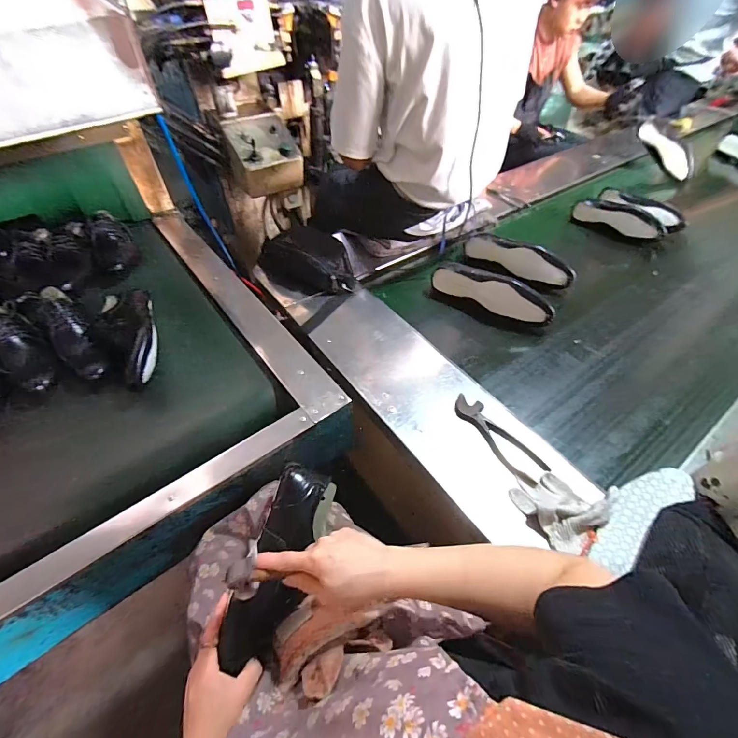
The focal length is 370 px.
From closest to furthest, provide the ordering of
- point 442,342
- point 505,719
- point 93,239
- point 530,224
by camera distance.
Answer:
1. point 505,719
2. point 442,342
3. point 93,239
4. point 530,224

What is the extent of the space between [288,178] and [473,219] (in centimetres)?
80.6

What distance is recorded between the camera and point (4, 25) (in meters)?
0.56

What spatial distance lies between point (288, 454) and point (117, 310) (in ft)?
1.70

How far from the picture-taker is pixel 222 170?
5.512 ft

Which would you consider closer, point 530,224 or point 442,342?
point 442,342

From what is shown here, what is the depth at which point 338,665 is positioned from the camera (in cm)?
39.2

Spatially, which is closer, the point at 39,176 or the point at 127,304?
the point at 127,304

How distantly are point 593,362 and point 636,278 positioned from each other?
446 millimetres

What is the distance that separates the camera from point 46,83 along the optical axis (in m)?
0.63

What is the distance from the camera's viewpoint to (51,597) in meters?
0.52

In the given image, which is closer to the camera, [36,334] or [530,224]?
[36,334]

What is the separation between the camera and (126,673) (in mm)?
1080

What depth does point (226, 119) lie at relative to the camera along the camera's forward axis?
141.4cm

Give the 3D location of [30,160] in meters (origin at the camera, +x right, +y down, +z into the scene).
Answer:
(-0.901, -0.556, 0.974)

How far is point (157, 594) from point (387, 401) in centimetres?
103.9

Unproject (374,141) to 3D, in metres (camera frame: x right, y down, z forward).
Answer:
(0.013, -0.536, 0.863)

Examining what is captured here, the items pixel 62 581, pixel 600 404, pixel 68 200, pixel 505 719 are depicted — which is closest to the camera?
pixel 505 719

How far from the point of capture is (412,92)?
74.5cm

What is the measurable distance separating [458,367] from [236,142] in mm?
1192

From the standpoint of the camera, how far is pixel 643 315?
0.92 meters

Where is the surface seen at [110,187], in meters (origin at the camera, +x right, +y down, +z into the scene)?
(-0.785, -0.552, 1.110)

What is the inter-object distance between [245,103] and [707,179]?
7.435 feet
